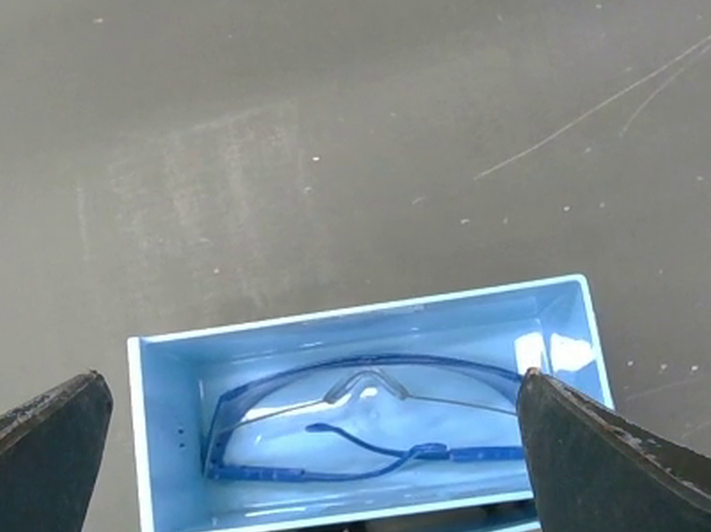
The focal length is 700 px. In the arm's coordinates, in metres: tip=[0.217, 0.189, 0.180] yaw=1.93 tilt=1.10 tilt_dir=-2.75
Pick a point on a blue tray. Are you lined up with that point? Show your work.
Blue tray: pixel (516, 328)
Where the gripper would land, going straight down: (336, 424)
Offset right in the image ≈ 0.080 m
Offset up in the image ≈ 0.043 m
Image right, in the arm's axes = (cos(yaw), sin(yaw)) = (cos(1.93), sin(1.93)) = (-0.352, 0.936)
Image up, in the arm's axes = (-sin(yaw), cos(yaw)) = (-0.936, -0.352)
Move = offset right × image right + offset up × image up = 0.080 × (-0.352, 0.936) + 0.043 × (-0.936, -0.352) = (-0.068, 0.060) m
Target = tip + move = (0.217, 0.189) + (-0.068, 0.060) = (0.149, 0.249) m
Distance to move = √((-0.068)² + 0.060²) = 0.091 m
Lined up (within 0.02 m)? 0.091 ≥ 0.02, so no
